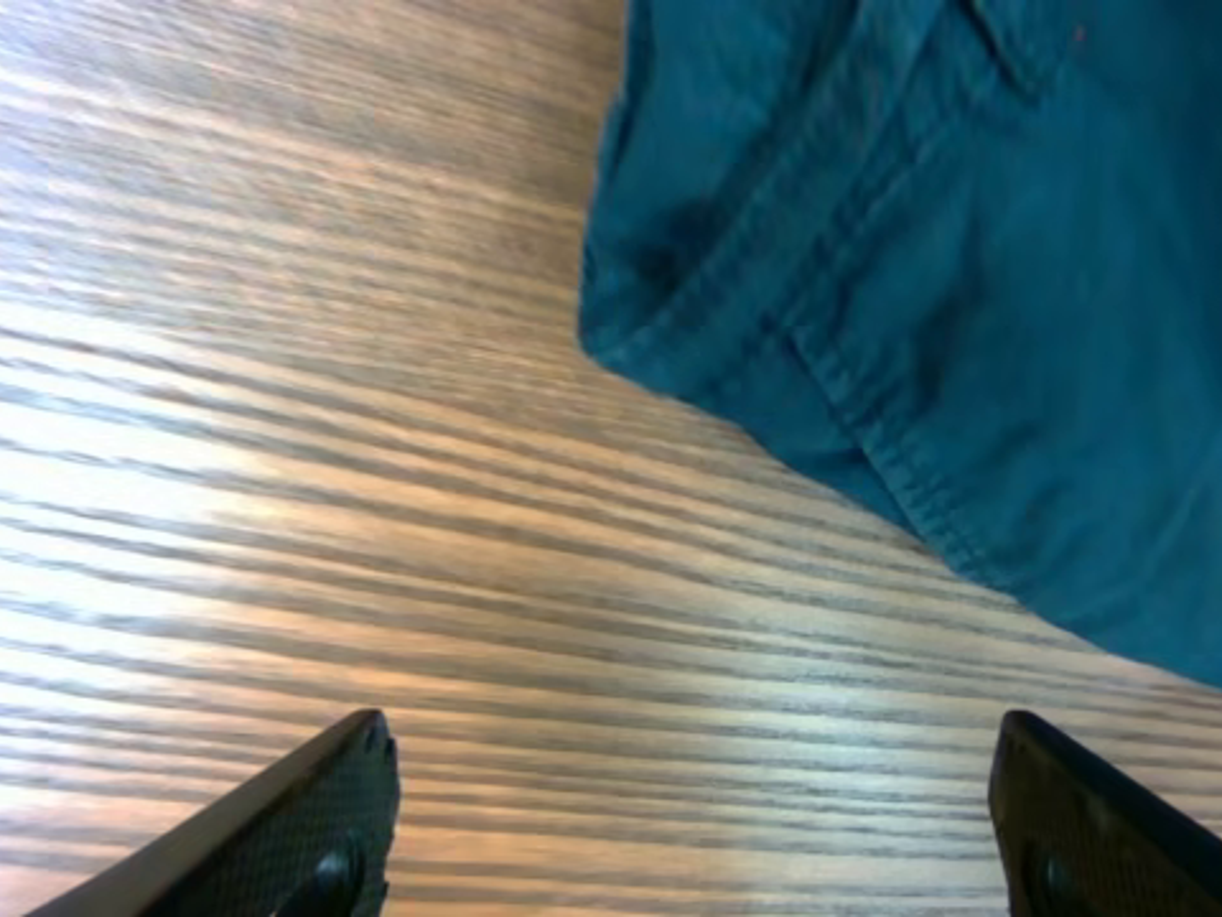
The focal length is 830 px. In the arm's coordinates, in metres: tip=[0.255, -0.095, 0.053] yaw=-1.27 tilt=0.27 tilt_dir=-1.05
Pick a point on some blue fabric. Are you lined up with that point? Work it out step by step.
Blue fabric: pixel (1060, 253)
Where the gripper would land: (604, 505)
Gap right in the image ≈ 0.079 m
Gap up in the image ≈ 0.047 m
Image right, in the arm's axes = (cos(yaw), sin(yaw)) = (cos(-1.27), sin(-1.27)) = (0.296, -0.955)
Image up, in the arm's axes = (-sin(yaw), cos(yaw)) = (0.955, 0.296)
Move = gap right * image right + gap up * image up = 0.079 * (0.296, -0.955) + 0.047 * (0.955, 0.296) = (0.068, -0.062) m
Target = tip + move = (0.255, -0.095) + (0.068, -0.062) = (0.323, -0.157) m
Distance to move = sqrt(0.068^2 + (-0.062)^2) = 0.092 m
Lined up (within 0.02 m)? 0.092 >= 0.02, so no
